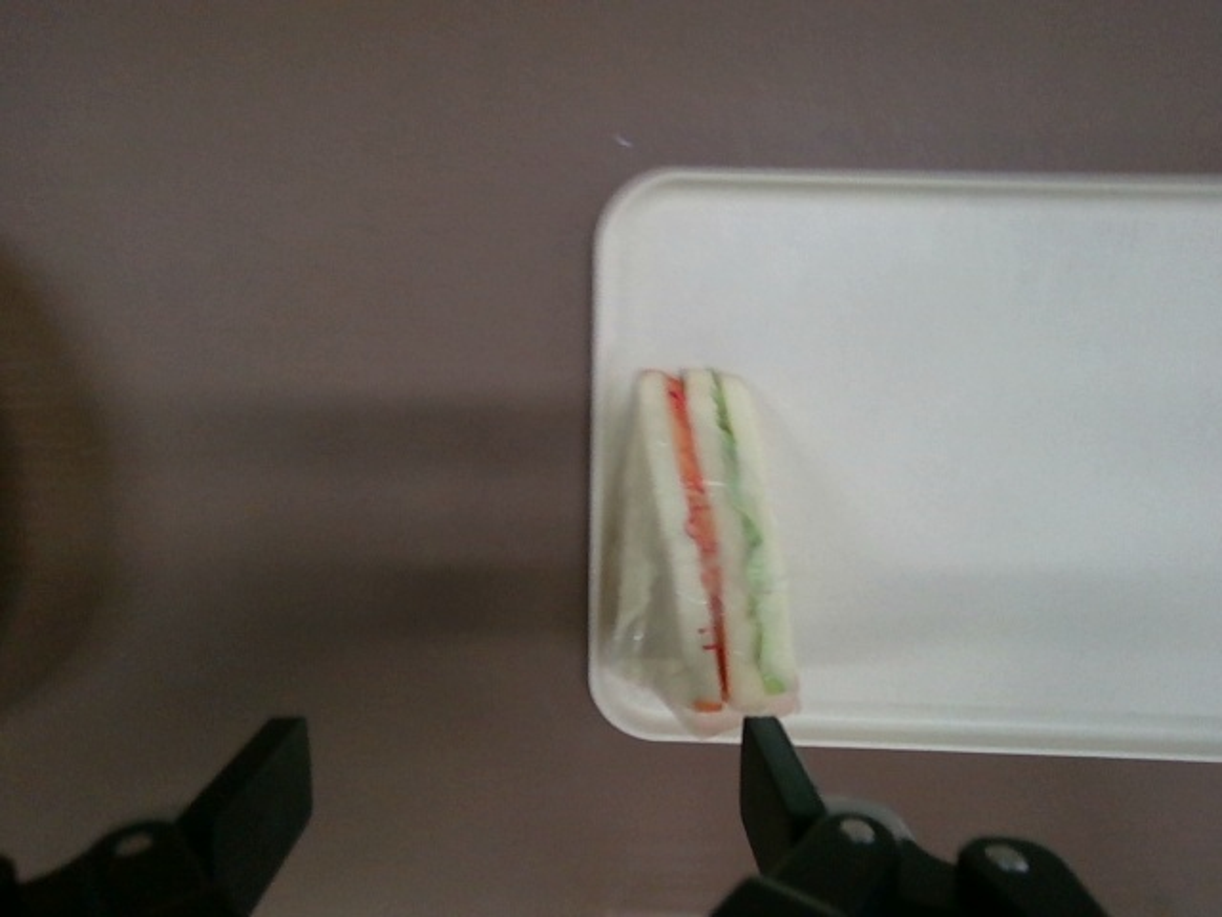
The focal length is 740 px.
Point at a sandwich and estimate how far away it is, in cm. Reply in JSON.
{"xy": [703, 547], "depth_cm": 28.3}
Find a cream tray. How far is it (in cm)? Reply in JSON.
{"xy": [993, 419], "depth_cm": 32.9}
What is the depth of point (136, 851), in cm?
9.5
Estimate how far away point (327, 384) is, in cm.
34.2
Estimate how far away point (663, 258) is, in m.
0.323
